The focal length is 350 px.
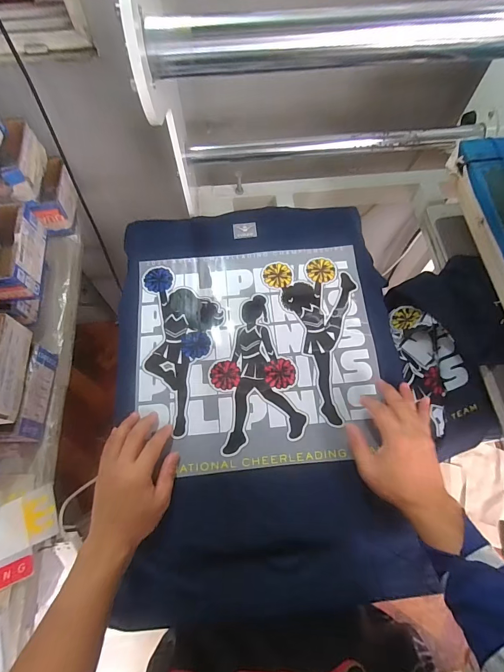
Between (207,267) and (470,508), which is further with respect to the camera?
(470,508)

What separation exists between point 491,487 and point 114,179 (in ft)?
5.20

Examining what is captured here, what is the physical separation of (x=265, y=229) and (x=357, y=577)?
0.55 meters

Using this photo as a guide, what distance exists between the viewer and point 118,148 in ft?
2.62

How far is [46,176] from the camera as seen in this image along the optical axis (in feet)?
2.56

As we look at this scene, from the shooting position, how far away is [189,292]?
0.58m

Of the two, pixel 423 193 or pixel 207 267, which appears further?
pixel 423 193

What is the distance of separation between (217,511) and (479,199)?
0.56m

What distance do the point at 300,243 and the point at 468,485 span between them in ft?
3.98

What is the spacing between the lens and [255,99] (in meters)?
0.77

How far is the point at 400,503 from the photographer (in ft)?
1.28

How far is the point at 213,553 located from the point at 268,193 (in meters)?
0.71

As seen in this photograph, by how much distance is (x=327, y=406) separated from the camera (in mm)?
503

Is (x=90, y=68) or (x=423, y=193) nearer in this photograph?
(x=90, y=68)

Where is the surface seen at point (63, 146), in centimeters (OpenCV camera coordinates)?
(-41.3, -41.4, 77.5)

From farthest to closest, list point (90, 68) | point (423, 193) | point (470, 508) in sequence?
point (470, 508) → point (423, 193) → point (90, 68)

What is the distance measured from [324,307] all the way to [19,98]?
27.87 inches

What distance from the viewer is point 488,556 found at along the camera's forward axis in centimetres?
34.1

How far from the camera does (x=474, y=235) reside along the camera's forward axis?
1.751 feet

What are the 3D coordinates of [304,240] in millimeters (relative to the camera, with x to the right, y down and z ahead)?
(94, -171, 635)

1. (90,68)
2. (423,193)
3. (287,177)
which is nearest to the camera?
(90,68)

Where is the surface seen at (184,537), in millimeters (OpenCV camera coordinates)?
(-83, 248, 436)

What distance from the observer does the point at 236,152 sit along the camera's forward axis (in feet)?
2.11
